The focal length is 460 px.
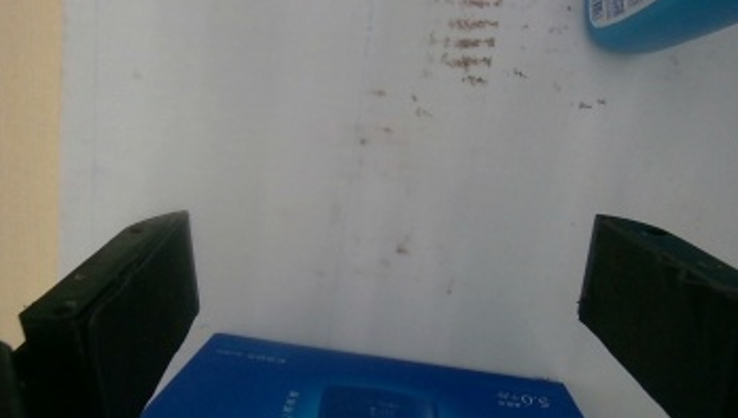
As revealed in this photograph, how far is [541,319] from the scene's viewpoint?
0.312 meters

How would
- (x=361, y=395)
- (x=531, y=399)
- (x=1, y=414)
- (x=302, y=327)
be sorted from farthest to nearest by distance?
(x=302, y=327), (x=531, y=399), (x=361, y=395), (x=1, y=414)

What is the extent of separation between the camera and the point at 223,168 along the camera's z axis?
11.95 inches

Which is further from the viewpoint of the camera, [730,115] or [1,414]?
[730,115]

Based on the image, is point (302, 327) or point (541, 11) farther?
point (302, 327)

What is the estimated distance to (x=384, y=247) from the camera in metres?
0.308

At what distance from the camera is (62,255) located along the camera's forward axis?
32.2 cm

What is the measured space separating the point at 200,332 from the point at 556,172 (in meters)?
0.266

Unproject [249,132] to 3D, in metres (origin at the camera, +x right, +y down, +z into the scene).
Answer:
(-0.079, -0.050, 0.298)

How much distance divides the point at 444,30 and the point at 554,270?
16.8cm

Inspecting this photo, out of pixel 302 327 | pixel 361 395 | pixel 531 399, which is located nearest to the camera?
pixel 361 395

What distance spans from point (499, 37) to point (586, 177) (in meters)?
0.102

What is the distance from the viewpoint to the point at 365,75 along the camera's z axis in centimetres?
28.8

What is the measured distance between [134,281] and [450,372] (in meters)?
0.276

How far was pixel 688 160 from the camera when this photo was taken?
29.0cm

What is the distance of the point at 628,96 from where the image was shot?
11.19 inches

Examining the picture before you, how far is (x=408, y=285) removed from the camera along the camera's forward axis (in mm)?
312

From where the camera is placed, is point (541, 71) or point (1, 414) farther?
point (541, 71)

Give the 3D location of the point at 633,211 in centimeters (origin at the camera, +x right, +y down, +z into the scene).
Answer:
(16.5, 0.1, 29.7)

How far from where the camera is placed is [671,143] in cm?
28.8

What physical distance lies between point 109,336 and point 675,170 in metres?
0.322

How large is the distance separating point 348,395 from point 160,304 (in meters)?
0.209

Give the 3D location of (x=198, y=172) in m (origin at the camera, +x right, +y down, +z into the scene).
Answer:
(-0.116, -0.024, 0.305)
